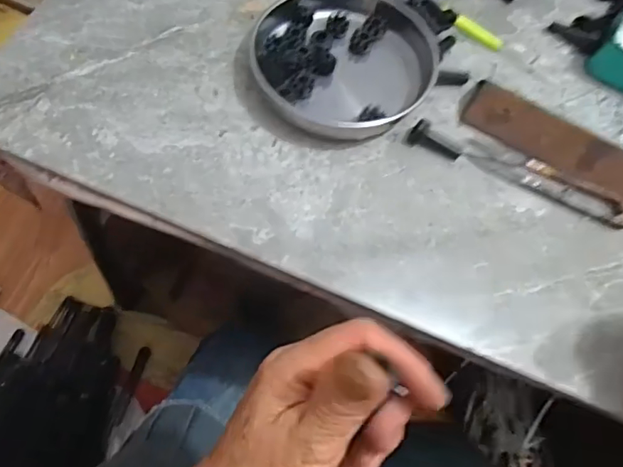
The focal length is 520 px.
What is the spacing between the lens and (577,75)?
0.476 metres

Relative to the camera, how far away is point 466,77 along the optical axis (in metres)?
0.438

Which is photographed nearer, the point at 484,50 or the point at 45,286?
the point at 484,50

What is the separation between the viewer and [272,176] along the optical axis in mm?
378

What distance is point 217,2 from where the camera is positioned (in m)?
0.435

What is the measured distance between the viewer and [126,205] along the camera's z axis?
1.143 feet

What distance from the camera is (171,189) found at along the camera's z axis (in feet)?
1.170

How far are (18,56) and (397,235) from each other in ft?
1.074

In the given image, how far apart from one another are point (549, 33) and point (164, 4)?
339 mm

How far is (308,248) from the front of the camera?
36.1 centimetres

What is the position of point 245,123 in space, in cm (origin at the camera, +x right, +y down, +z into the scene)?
(-5.2, -8.6, 39.0)

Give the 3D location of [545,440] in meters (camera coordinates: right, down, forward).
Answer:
(0.392, 0.355, 1.049)

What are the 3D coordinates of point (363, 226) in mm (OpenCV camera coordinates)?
(33, -7, 377)

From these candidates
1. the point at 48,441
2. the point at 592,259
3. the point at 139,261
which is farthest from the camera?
the point at 139,261

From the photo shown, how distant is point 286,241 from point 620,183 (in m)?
0.248

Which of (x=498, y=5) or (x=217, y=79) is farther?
(x=498, y=5)

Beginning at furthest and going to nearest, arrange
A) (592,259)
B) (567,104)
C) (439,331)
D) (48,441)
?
(48,441) > (567,104) > (592,259) > (439,331)

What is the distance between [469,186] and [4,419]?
0.848 metres

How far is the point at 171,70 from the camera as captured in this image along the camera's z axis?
398 millimetres

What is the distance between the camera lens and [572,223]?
0.411m

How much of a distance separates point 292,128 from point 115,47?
0.536 ft

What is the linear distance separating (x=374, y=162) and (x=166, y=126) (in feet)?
0.523

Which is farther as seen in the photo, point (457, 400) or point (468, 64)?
point (457, 400)
